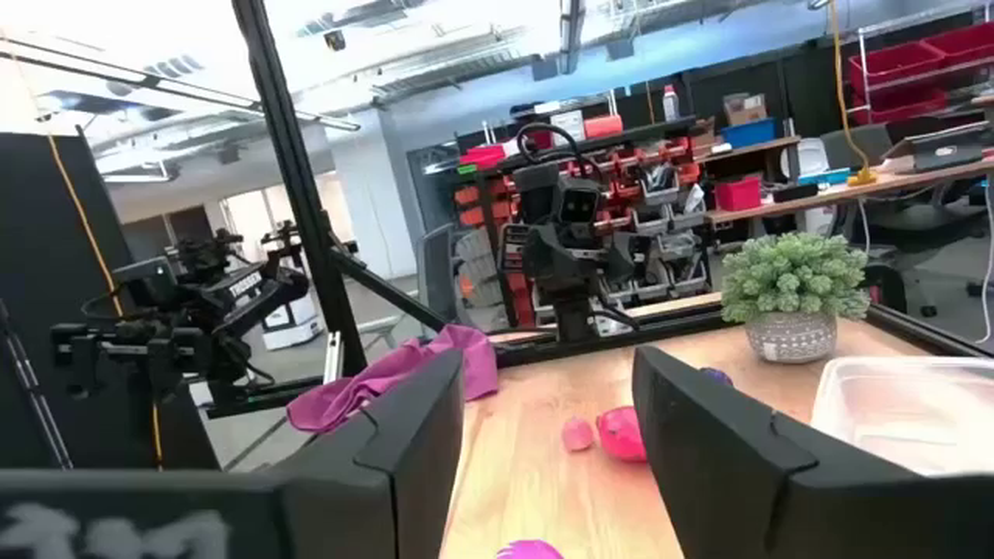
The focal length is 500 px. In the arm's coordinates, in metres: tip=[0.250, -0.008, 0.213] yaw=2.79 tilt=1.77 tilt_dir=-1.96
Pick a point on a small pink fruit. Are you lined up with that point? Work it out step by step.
Small pink fruit: pixel (578, 432)
Where the gripper would land if lowered vertically: below the image
Gap right in the image ≈ 0.023 m
Gap up in the image ≈ 0.370 m
Image right, in the arm's axes = (cos(yaw), sin(yaw)) = (cos(2.79), sin(2.79)) = (-0.939, 0.344)
Image up, in the arm's axes = (-sin(yaw), cos(yaw)) = (-0.344, -0.939)
Move = gap right * image right + gap up * image up = 0.023 * (-0.939, 0.344) + 0.370 * (-0.344, -0.939) = (-0.149, -0.340) m
New position = tip + move = (0.250, -0.008) + (-0.149, -0.340) = (0.101, -0.348) m
Length of the move = sqrt((-0.149)^2 + (-0.340)^2) = 0.371 m
Lined up (within 0.02 m)? 0.371 >= 0.02, so no
